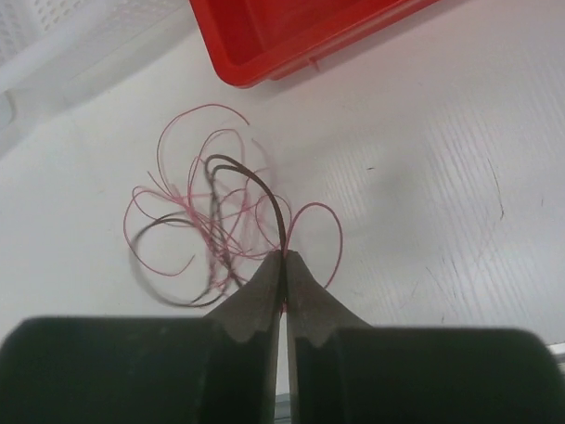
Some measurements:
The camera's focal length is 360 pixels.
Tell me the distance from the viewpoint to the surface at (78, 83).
approximately 39.4 centimetres
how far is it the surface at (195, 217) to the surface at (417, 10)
approximately 26.6 centimetres
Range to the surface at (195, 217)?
approximately 36.9 centimetres
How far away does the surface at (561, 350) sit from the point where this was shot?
approximately 27.2 centimetres
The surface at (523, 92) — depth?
approximately 26.5 centimetres
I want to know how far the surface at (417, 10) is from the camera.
approximately 27.5 centimetres
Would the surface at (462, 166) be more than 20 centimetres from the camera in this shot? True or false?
true
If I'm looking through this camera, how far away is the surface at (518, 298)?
approximately 28.3 centimetres
